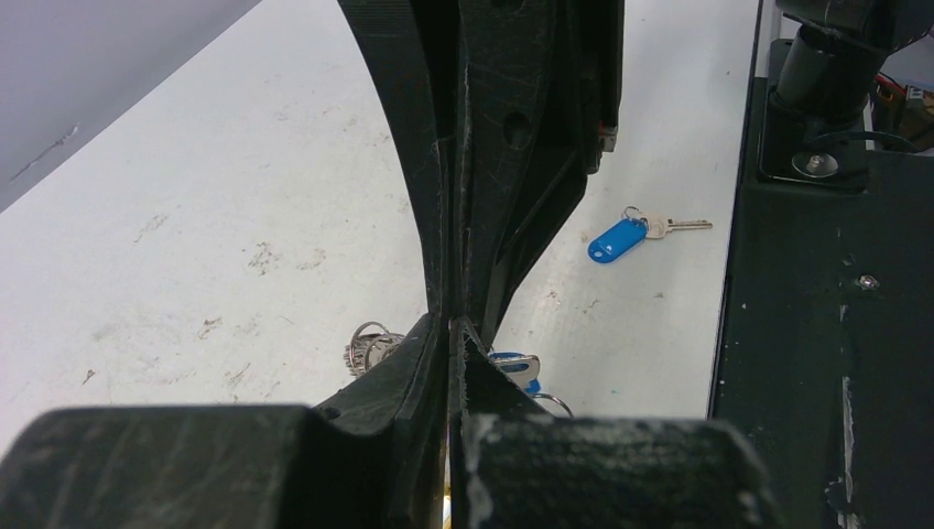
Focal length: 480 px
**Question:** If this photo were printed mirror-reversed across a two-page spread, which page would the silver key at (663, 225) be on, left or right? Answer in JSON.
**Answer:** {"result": "left"}

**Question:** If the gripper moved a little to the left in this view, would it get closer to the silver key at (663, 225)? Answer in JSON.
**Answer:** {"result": "no"}

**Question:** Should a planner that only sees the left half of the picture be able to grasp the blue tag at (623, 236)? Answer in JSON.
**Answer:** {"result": "no"}

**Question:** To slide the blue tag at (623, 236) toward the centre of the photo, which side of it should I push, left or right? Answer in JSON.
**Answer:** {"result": "right"}

